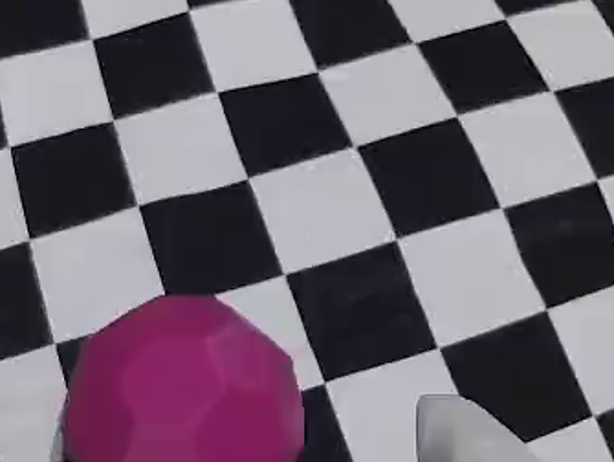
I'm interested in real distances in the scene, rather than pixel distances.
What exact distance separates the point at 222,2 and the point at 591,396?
0.104 metres

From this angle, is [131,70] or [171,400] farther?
[131,70]

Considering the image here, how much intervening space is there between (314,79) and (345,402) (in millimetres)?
63

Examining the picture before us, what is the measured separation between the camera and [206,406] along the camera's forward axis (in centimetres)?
12.4

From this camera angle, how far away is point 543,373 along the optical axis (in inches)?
6.32

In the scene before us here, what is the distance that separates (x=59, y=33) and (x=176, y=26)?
24 mm

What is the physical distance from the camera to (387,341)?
0.534 ft

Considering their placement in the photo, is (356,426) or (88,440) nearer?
(88,440)

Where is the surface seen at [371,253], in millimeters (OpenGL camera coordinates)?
(11, -4, -170)

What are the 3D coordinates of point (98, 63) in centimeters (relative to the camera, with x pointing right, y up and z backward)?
(-4.0, 3.2, -18.8)

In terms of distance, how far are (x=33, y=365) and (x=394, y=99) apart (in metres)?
0.081

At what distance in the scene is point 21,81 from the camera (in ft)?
0.606

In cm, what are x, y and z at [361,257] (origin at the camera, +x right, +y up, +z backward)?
(0.9, -0.4, -17.0)

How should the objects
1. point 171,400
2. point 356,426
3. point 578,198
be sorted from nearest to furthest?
point 171,400 < point 356,426 < point 578,198

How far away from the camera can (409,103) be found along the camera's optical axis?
0.609 ft

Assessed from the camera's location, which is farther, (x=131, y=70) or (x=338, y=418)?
(x=131, y=70)

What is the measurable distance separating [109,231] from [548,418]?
0.080 m

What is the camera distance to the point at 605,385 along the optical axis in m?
0.160

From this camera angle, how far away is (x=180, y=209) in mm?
173

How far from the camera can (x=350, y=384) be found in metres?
0.159

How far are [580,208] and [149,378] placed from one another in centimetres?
8.8

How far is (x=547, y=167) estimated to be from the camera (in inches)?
7.06

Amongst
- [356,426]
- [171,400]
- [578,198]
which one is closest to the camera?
[171,400]
